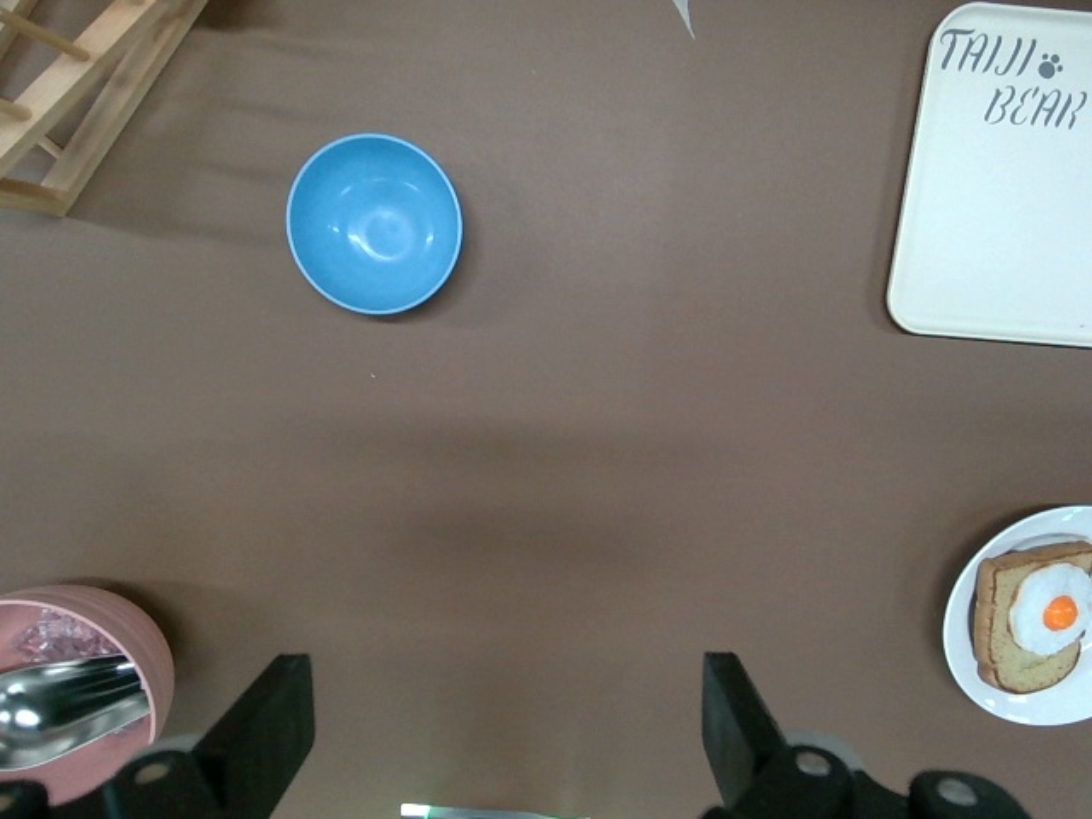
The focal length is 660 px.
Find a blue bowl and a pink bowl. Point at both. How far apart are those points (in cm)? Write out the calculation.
Blue bowl: at (372, 217), depth ≈ 53.8 cm
Pink bowl: at (77, 772), depth ≈ 58.5 cm
Gap across the image ≈ 55.3 cm
Depth gap = 58.5 − 53.8 = 4.7 cm
Total distance = √(gap across the image² + depth gap²) = √(55.3² + 4.7²) = 55.5 cm
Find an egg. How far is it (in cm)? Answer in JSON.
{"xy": [1048, 615], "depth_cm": 59.4}
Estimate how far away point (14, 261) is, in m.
0.553
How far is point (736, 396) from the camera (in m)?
0.590
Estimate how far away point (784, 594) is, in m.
0.627
